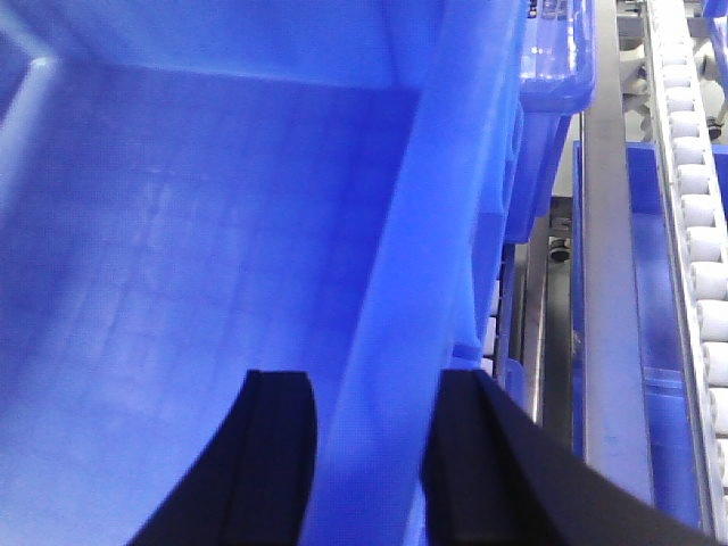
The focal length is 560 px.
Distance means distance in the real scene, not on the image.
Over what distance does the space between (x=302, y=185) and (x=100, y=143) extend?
0.13 meters

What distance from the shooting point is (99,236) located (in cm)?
31.1

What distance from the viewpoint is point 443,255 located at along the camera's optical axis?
0.13m

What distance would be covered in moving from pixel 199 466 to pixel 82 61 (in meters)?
0.36

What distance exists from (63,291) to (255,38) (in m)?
0.18

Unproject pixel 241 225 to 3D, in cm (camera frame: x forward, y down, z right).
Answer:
(29.4, -1.5, -6.3)

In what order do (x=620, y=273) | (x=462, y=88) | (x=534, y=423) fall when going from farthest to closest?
(x=620, y=273), (x=462, y=88), (x=534, y=423)

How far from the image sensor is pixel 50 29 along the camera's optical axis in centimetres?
35.6

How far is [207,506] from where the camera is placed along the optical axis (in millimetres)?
74

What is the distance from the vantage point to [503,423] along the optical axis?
91mm

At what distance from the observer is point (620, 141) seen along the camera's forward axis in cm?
47.9

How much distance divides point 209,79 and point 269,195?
0.10 meters

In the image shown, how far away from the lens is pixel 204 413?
27.3 centimetres

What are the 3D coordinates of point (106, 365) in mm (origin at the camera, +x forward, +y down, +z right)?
(287, 57, -130)

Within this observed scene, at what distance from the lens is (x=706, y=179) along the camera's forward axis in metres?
0.48

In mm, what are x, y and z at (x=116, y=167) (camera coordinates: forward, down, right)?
(323, -50, -141)

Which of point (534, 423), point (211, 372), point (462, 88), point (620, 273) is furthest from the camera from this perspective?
point (620, 273)

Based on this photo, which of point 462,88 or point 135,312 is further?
point 135,312

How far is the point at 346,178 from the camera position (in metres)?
0.30

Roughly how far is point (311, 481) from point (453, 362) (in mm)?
204

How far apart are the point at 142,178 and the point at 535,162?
25.3 cm

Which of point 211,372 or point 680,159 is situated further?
point 680,159

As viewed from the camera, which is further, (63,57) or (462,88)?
(63,57)
